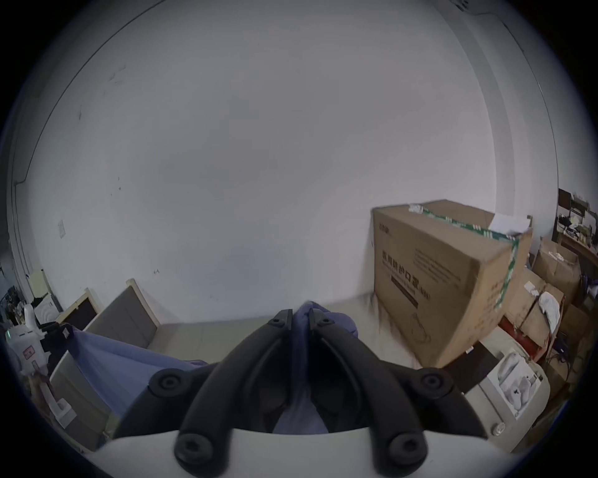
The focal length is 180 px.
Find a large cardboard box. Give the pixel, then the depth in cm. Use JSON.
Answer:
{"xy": [447, 283], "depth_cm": 37.2}

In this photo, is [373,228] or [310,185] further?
[373,228]

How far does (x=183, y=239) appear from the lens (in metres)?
0.78

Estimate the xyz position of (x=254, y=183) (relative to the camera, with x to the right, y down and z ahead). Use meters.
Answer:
(-0.190, -0.242, 0.731)

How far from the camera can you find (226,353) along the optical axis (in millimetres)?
701

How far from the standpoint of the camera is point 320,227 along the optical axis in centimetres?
81.9

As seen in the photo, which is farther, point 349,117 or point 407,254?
point 349,117

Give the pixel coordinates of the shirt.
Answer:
(303, 327)

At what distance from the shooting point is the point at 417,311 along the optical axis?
52.9 cm

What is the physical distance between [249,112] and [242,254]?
0.66m

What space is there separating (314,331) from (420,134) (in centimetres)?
103.9

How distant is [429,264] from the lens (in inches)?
17.79

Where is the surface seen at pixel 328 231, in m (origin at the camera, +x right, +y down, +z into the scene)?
(0.142, -0.039, 0.827)

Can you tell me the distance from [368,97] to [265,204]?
71.6cm

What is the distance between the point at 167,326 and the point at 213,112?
130.2 centimetres

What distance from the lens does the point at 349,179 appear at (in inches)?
29.63

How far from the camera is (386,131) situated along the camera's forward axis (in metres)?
0.67

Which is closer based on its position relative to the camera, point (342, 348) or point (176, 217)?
point (342, 348)

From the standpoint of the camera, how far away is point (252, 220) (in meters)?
0.78
